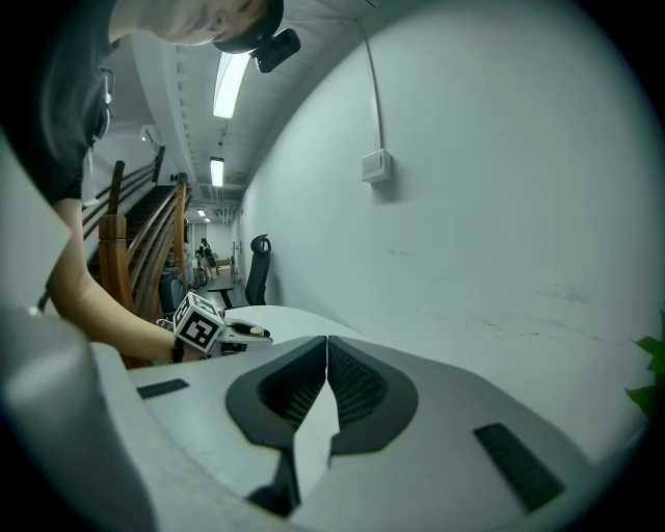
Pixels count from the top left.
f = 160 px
Operator: Work out whether point x=334, y=277 or point x=373, y=149 is the more distant one.
Robot: point x=334, y=277
Operator: What's the distance between point x=334, y=277 and point x=223, y=212? Answer in centimeters.
Robot: 389.6 centimetres
Operator: Point x=240, y=324 is how far from the camera? Answer in centimeters.
Robot: 32.0 centimetres
Operator: Please report the distance between the lens and point x=223, y=212. Answer in centimeters.
Robot: 327.0 centimetres
Operator: How far is point x=449, y=171 away from point x=345, y=244? Answer in centimeters.
Robot: 41.1 centimetres
Operator: How much distance separates the camera from point x=449, y=171? Answer in centimeters.
Robot: 28.9 centimetres
Operator: Estimate the camera's range to point x=378, y=327. Answer in centimeters.
Robot: 49.0 centimetres
